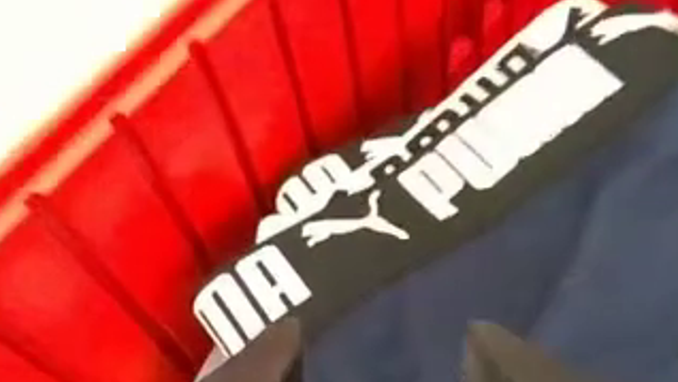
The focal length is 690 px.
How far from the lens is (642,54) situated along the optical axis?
0.774 ft

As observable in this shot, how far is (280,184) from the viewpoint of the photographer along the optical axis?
245 mm

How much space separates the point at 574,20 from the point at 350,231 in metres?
0.11

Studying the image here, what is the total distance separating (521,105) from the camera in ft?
0.78

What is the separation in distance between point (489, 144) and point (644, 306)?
0.228 ft

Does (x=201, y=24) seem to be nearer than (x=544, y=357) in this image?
No

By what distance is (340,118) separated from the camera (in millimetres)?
260

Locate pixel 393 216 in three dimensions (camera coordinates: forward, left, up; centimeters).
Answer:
(22.0, -1.7, -0.8)

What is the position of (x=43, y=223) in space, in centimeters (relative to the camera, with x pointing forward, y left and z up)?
(16.5, 7.2, -0.8)

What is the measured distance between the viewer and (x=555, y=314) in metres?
0.19

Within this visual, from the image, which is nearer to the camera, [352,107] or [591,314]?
[591,314]

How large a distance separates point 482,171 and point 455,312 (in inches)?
2.02

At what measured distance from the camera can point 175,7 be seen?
18.3cm

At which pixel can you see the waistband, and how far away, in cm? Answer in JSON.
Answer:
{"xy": [470, 167], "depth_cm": 22.7}

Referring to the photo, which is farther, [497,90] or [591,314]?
[497,90]

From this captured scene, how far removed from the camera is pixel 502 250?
0.21 m

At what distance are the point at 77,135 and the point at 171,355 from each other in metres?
0.10

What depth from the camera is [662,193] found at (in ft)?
0.69
